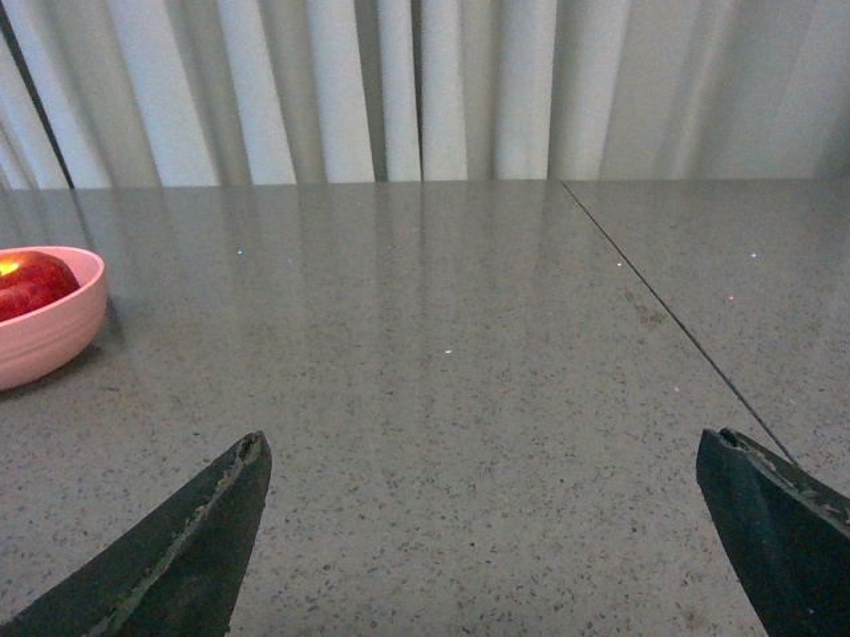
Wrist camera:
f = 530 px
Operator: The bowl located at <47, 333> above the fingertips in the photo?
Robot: yes
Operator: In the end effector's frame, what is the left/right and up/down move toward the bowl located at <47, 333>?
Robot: left by 224 mm / down by 84 mm
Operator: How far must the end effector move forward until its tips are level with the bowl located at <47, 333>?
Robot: about 179 mm
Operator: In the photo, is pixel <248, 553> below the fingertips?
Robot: yes
